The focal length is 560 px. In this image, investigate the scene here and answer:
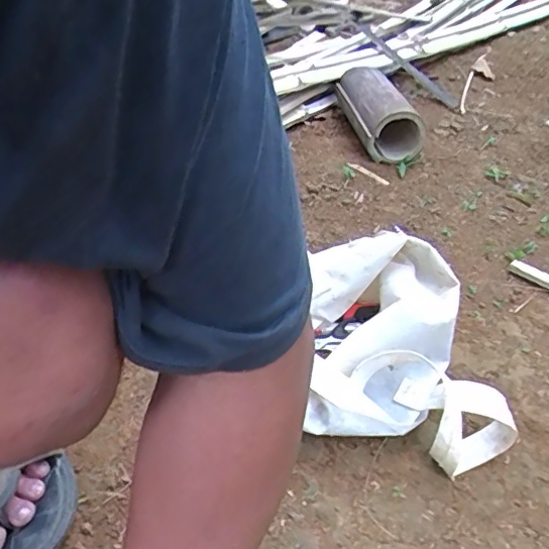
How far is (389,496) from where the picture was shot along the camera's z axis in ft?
1.73

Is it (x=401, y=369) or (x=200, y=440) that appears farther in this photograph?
(x=401, y=369)

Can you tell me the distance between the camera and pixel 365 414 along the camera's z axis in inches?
20.65

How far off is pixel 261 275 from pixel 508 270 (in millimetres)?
651

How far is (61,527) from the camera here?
459mm

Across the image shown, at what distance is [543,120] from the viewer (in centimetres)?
124.8

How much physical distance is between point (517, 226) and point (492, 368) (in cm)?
35.8

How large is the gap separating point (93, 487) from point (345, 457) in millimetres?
235

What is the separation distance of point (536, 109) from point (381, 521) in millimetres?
1072

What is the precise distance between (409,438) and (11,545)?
0.36 meters

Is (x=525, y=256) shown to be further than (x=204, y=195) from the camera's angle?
Yes

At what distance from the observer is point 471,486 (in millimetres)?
539

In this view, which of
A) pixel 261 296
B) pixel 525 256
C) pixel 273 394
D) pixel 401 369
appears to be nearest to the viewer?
pixel 261 296

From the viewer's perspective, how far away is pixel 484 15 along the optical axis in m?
2.08

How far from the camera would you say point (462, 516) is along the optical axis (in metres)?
0.52

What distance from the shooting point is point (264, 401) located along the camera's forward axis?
266 millimetres

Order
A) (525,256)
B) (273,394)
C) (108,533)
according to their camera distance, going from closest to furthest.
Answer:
1. (273,394)
2. (108,533)
3. (525,256)

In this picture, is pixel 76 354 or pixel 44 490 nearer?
pixel 76 354

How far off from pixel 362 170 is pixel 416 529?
63.3cm

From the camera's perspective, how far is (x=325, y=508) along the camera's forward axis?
51.3 centimetres

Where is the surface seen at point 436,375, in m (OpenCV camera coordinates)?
(0.165, 0.103, 0.574)

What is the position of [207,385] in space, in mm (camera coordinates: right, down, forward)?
(-31, 51, 260)

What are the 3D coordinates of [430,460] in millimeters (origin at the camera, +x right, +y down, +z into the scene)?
(151, 180, 546)
